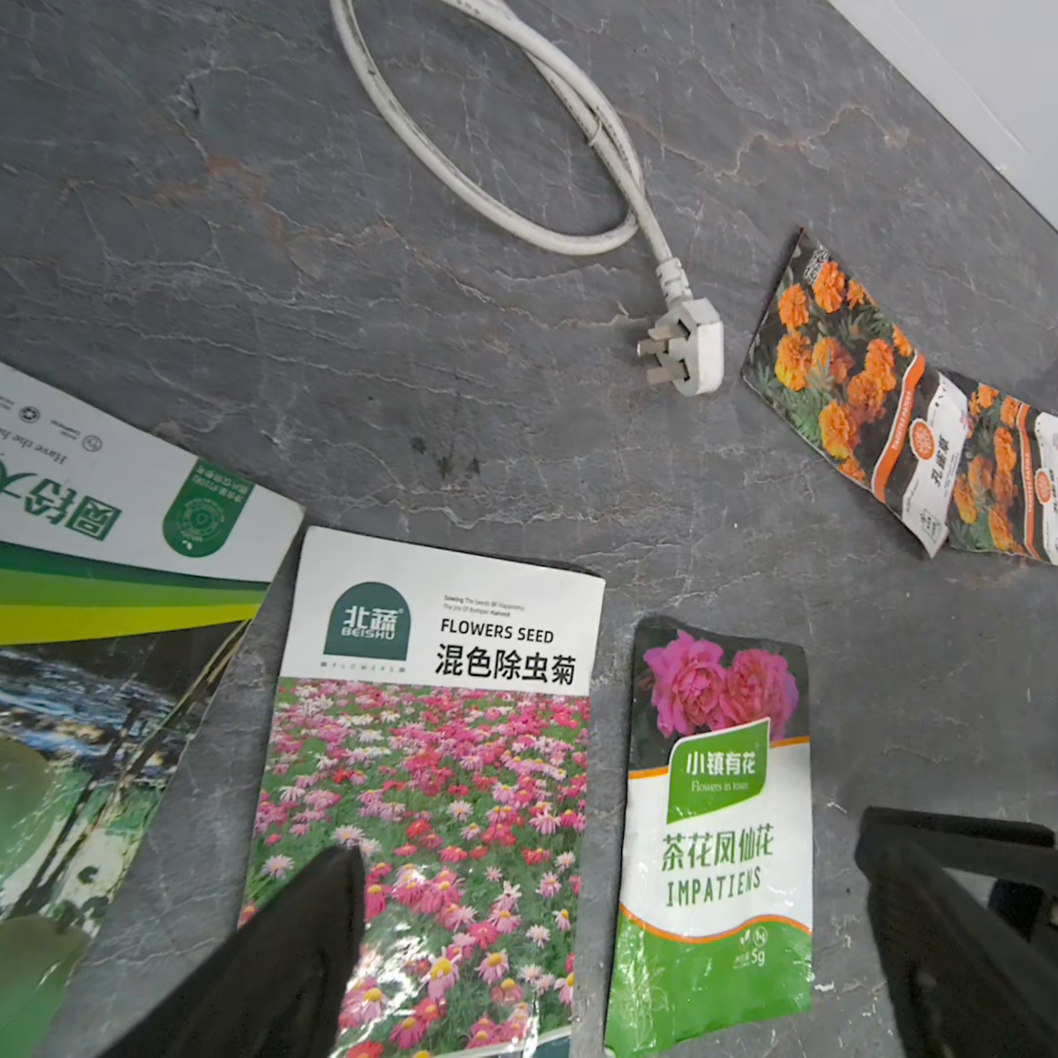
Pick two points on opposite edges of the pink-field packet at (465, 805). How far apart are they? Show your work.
Actual size ≈ 10.9 cm
Opposite edges: (262, 785), (586, 818)
Apparent size = √((586 - 262)² + (818 - 785)²) = 326 px
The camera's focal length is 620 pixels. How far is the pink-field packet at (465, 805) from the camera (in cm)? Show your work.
Distance from the camera = focal length · actual size / apparent size = 620 · 10.9 / 326 = 20.7 cm
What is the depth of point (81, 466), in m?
0.165
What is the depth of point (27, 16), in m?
0.173
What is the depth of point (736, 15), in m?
0.344
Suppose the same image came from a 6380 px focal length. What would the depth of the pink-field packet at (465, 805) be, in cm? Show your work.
Distance from the camera = focal length · actual size / apparent size = 6380 · 10.9 / 326 = 213.3 cm
